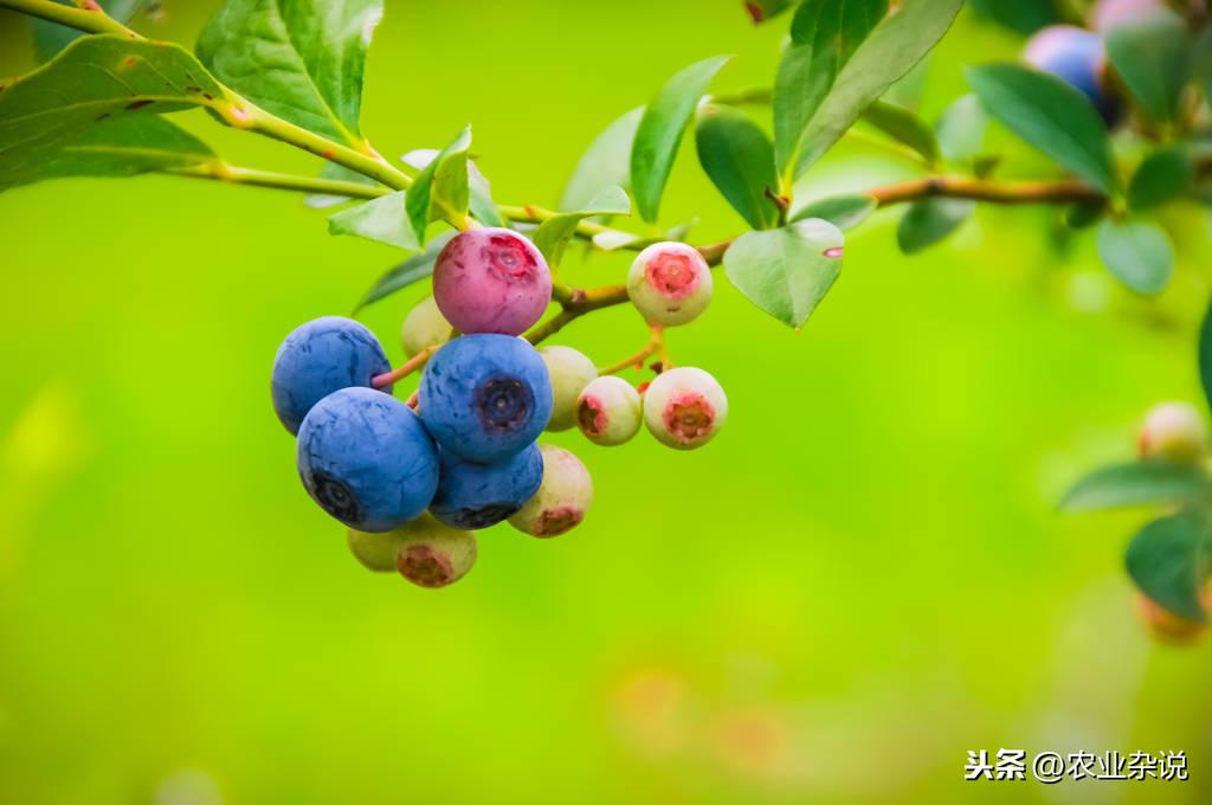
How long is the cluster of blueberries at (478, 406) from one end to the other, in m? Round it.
0.05 metres
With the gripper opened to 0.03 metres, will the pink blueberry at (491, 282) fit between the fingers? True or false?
True
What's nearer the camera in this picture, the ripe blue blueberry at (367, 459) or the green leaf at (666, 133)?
The ripe blue blueberry
